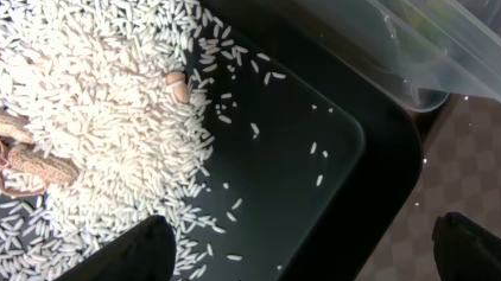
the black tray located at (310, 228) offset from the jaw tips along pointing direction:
8 centimetres
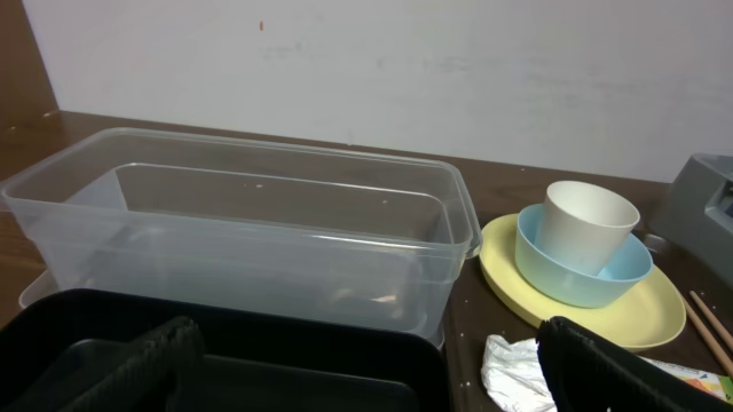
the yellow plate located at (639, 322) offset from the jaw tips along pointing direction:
17 centimetres
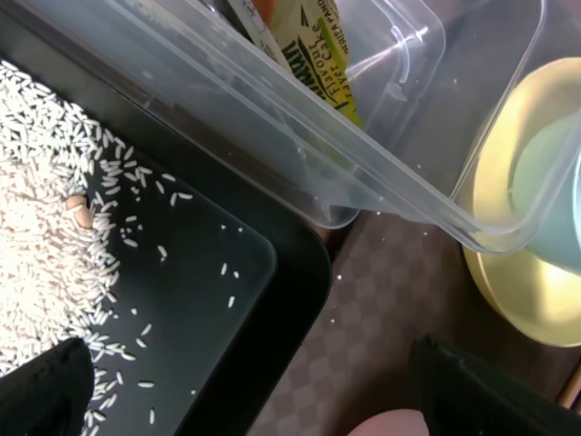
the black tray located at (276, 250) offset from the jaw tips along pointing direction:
11 centimetres
